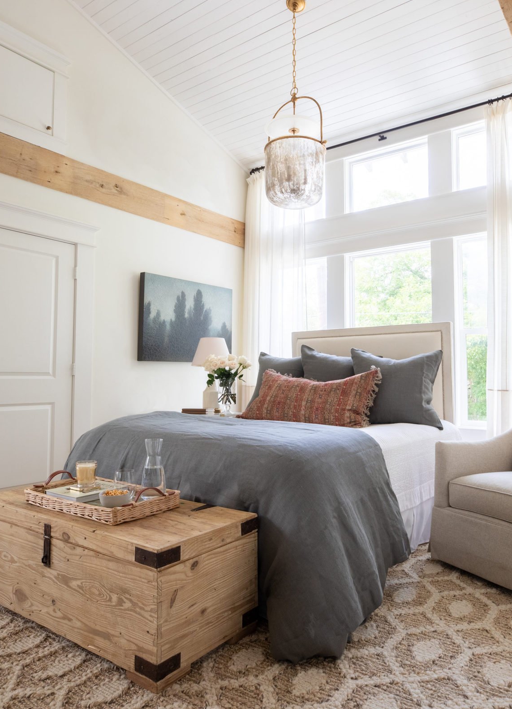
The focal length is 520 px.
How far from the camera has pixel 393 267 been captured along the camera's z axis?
15.6 ft

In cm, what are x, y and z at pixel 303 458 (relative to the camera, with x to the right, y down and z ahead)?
(17, 36, 182)

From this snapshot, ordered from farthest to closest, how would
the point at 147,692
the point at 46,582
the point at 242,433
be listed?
1. the point at 242,433
2. the point at 46,582
3. the point at 147,692

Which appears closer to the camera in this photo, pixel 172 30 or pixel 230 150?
pixel 172 30

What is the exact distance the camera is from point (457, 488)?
2.36 meters

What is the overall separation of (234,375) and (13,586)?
6.97ft

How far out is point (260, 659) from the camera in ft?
5.33

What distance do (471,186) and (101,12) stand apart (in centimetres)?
324

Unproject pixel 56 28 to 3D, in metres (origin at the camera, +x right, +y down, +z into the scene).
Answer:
(-1.49, -2.44, 3.93)

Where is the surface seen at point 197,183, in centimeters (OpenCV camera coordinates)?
(-56, -165, 506)

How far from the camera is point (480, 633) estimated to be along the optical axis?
1.79m

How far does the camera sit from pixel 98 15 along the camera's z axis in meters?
4.07

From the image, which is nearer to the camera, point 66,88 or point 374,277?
point 66,88

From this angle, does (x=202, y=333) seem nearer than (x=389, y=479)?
No

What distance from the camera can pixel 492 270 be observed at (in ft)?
13.1

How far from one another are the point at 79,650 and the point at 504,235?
3815 millimetres

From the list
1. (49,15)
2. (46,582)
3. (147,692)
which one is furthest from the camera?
(49,15)

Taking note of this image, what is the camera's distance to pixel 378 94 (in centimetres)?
439

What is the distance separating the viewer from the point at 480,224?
4219 millimetres

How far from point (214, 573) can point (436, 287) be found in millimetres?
3518

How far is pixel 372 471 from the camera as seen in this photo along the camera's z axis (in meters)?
2.11

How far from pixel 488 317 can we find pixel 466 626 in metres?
2.68

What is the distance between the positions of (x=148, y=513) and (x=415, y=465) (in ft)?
4.69
